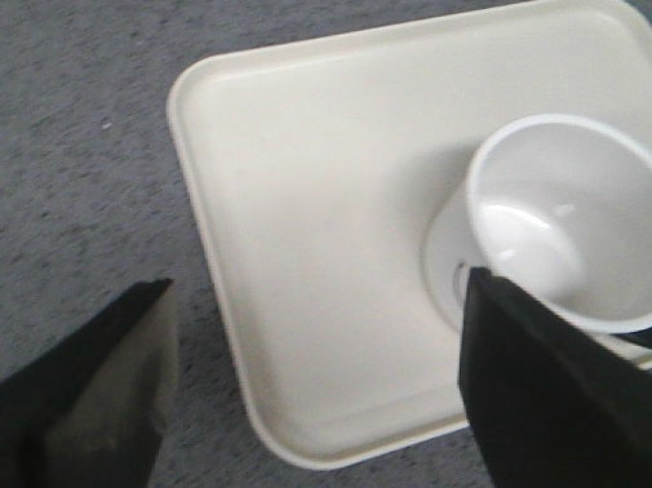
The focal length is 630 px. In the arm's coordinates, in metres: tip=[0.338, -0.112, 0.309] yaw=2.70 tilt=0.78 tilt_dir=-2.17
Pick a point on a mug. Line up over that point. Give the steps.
Mug: at (566, 207)
Going straight down, the gripper lands at: (241, 412)
Offset right in the image ~ 0.153 m
Offset up in the image ~ 0.100 m
Image right, in the arm's axes = (cos(yaw), sin(yaw)) = (cos(2.70), sin(2.70)) = (-0.904, 0.427)
Image up, in the arm's axes = (-sin(yaw), cos(yaw)) = (-0.427, -0.904)
Move = offset right * image right + offset up * image up = 0.153 * (-0.904, 0.427) + 0.100 * (-0.427, -0.904) = (-0.181, -0.025) m
Target = tip + move = (0.338, -0.112) + (-0.181, -0.025) = (0.157, -0.137) m
Distance to move = sqrt((-0.181)**2 + (-0.025)**2) = 0.183 m
Lined up before moving (within 0.02 m)? 0.183 >= 0.02, so no
